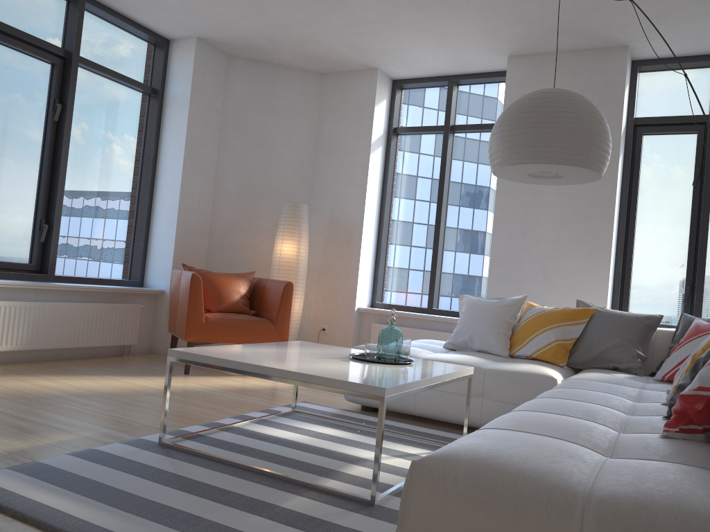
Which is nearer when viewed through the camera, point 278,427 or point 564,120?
point 564,120

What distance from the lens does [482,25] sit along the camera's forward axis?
495 cm

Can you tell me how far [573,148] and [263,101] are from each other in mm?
4106

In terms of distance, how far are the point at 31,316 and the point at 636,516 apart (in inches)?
175

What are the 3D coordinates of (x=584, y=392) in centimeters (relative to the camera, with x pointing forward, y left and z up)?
(274, -102, -56)

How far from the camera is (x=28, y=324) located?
4.54 meters

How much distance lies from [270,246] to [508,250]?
94.1 inches

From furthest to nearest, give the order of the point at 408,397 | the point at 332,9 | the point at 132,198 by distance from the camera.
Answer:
1. the point at 132,198
2. the point at 332,9
3. the point at 408,397

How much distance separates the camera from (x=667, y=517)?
4.07ft

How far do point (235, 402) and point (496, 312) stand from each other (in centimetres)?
186

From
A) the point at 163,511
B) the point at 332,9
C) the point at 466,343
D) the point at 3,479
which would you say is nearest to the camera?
the point at 163,511

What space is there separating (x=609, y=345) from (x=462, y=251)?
2377 millimetres

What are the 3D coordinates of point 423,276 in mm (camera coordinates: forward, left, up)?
(6262, -695, -109)

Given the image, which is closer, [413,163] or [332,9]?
[332,9]

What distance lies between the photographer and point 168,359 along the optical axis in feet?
9.09

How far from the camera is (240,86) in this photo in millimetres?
6209

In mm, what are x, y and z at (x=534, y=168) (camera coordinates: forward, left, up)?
(2999, -874, 475)

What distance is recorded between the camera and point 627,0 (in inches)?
171

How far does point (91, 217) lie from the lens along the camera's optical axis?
5.45m

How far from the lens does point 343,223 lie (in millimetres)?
6207

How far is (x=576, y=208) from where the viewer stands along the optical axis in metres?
5.16

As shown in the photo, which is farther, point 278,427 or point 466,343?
point 466,343

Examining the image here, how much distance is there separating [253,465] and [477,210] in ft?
13.3
